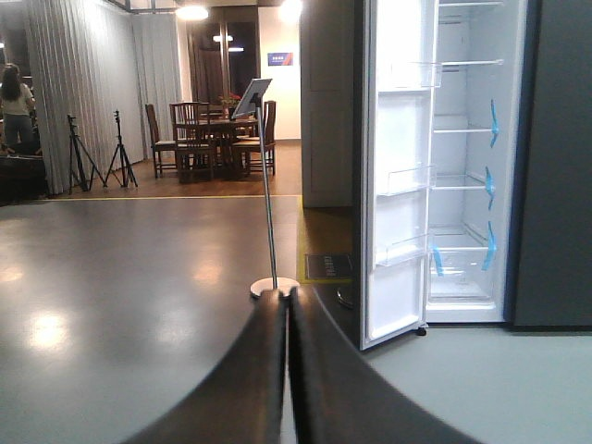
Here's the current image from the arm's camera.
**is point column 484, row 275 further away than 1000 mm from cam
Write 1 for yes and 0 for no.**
1

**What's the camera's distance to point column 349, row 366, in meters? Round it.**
0.08 m

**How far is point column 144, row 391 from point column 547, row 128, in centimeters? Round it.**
181 cm

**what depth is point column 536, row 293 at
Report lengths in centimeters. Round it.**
193 cm

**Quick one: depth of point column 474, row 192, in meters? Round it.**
2.25 m

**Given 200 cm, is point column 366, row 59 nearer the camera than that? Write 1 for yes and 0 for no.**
1

